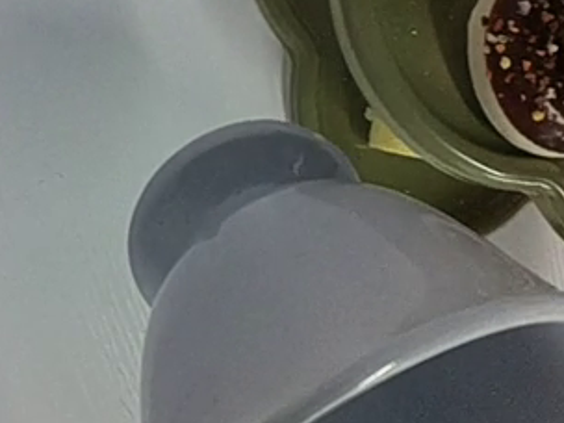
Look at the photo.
[INFO] point 403,41 distance from viewpoint (m): 0.205
[INFO] depth reading for point 166,138 (m): 0.329
[INFO] true distance point 537,69 to point 435,91 (m): 0.037
[INFO] point 561,370 depth from viewpoint (m): 0.119
[INFO] sensor-to-point 145,158 distance (m): 0.329
[INFO] farther target (point 195,21, point 435,91): point 195,21
[INFO] point 537,69 depth estimate (m): 0.185
